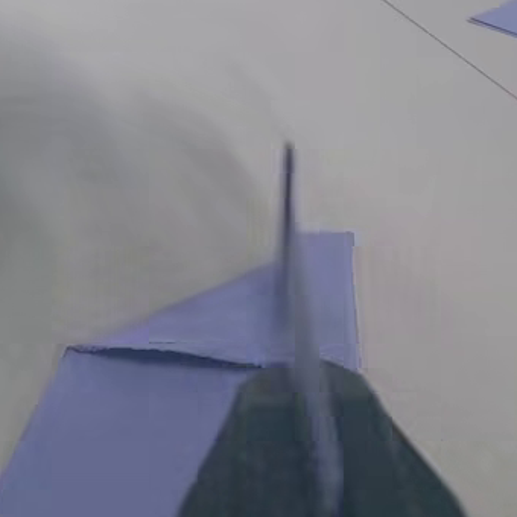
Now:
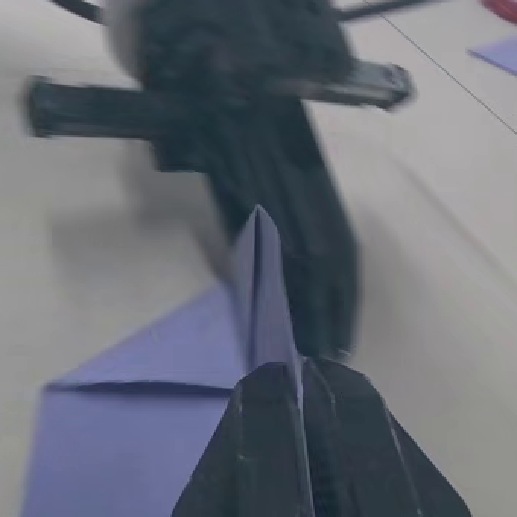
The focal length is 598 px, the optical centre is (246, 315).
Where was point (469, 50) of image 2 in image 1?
[471, 18]
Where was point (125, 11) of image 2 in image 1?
moved
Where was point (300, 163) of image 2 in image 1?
moved
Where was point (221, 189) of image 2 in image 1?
moved
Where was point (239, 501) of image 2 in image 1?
on the gripper
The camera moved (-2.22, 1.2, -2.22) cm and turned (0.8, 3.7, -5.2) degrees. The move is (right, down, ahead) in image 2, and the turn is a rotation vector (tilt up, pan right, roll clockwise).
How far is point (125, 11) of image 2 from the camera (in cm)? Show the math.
In image 1: it moved, so can't triangulate
Estimated depth ≈ 15.6 cm
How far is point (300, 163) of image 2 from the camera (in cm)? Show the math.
In image 1: it moved, so can't triangulate
Estimated depth ≈ 15.9 cm
